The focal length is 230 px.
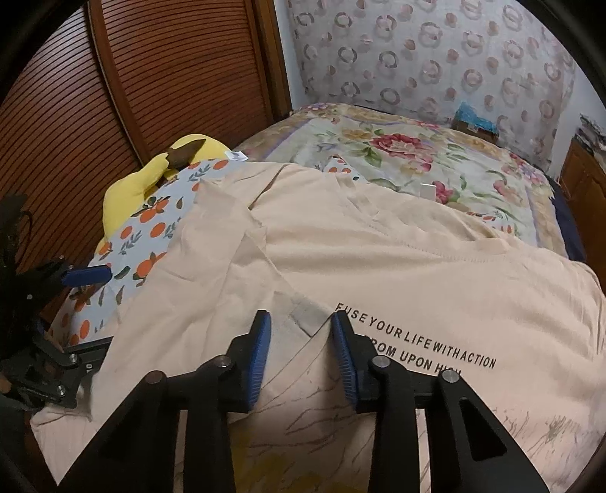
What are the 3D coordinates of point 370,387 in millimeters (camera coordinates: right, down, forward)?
(23, 43, 68)

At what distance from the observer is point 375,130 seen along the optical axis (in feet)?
3.02

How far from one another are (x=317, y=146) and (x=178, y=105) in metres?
0.56

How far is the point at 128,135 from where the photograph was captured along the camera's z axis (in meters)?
0.51

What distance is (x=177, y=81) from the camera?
1.835ft

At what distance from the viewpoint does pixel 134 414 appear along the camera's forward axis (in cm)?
4.7

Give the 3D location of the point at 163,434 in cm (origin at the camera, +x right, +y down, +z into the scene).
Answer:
(-4.1, 5.2, 4.6)

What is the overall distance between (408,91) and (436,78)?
0.859ft

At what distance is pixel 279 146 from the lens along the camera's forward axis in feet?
2.75

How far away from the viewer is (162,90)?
0.53 meters

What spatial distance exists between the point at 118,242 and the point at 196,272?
18.8 cm

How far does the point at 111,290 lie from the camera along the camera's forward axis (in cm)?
20.2

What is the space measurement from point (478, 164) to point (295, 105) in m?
1.63

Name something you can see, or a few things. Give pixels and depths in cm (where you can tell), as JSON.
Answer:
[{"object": "peach T-shirt", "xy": [378, 246]}, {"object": "floral bedspread", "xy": [417, 151], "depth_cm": 78.6}]

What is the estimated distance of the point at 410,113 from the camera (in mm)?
1392

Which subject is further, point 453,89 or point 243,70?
point 453,89

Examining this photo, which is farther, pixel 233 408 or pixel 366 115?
pixel 366 115

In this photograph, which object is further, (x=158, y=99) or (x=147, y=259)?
(x=158, y=99)
